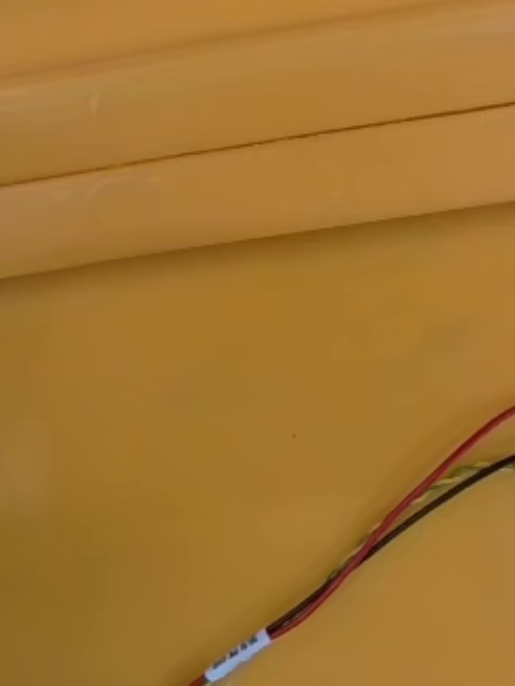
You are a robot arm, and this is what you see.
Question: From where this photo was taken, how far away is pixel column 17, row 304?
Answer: 21.3 centimeters

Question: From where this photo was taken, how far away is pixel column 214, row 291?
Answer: 21.0 centimeters

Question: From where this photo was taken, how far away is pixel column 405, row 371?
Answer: 21.4 centimeters

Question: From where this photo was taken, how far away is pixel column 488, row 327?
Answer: 20.9 centimeters

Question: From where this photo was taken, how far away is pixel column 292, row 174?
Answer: 13.5 centimeters

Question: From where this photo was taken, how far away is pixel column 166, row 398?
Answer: 21.9 centimeters

